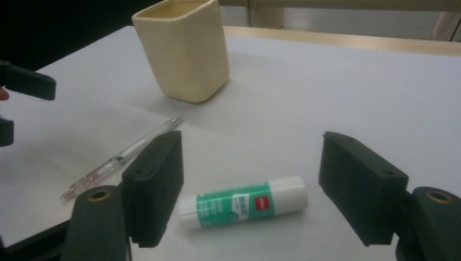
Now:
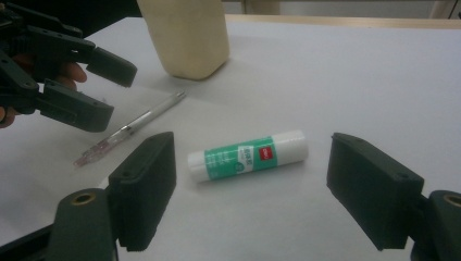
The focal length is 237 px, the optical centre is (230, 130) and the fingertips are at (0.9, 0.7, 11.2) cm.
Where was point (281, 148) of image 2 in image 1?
[278, 197]
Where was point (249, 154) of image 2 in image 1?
[244, 204]
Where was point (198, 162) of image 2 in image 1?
[189, 210]
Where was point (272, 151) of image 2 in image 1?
[269, 201]
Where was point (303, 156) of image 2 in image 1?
[303, 205]
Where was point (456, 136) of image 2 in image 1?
out of view
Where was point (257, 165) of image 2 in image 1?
[252, 215]
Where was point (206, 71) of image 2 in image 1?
[203, 95]
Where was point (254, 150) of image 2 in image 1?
[250, 199]
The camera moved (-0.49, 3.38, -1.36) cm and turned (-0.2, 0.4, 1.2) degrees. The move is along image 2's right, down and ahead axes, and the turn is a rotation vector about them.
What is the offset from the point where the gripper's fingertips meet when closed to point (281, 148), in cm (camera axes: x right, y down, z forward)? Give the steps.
Same point in image 1: (278, 197)
Lens distortion: small
Without the rotation = (278, 197) rotated by (0.2, -0.4, -1.2) degrees = (278, 195)
Parallax in y = 195 − 148 = 47 px
Pixels from centre = 195 − 130 = 65 px
Depth = (focal length × move down − pixels from centre × move ahead) ÷ parallax = (237 × 3.38 − 65 × (-1.36)) ÷ 47 = (801.06 − (-88.4)) ÷ 47 = 889.46 ÷ 47 = 18.9 cm
Right of the camera = (x − centre x) × depth ÷ focal length = (281 − 230) × 18.9 ÷ 237 = 4.1 cm
Down from the camera = (y − centre y) × depth ÷ focal length = (148 − 130) × 18.9 ÷ 237 = 1.4 cm
Offset = (right, down, depth) − fingertips = (4.1, 1.4, 18.9) − (0.9, 0.7, 11.2) = (3.2, 0.7, 7.7) cm
Is that point where the fingertips would close? no
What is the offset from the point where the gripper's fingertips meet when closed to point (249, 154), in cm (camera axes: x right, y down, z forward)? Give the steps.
Same point in image 1: (244, 204)
Lens distortion: small
Without the rotation = (244, 204) rotated by (0.2, -0.4, -1.2) degrees = (244, 203)
Parallax in y = 203 − 154 = 49 px
Pixels from centre = 203 − 130 = 73 px
Depth = (focal length × move down − pixels from centre × move ahead) ÷ parallax = (237 × 3.38 − 73 × (-1.36)) ÷ 49 = (801.06 − (-99.28)) ÷ 49 = 900.34 ÷ 49 = 18.4 cm
Right of the camera = (x − centre x) × depth ÷ focal length = (249 − 230) × 18.4 ÷ 237 = 1.5 cm
Down from the camera = (y − centre y) × depth ÷ focal length = (154 − 130) × 18.4 ÷ 237 = 1.9 cm
Offset = (right, down, depth) − fingertips = (1.5, 1.9, 18.4) − (0.9, 0.7, 11.2) = (0.6, 1.2, 7.2) cm
Is that point where the fingertips would close? no
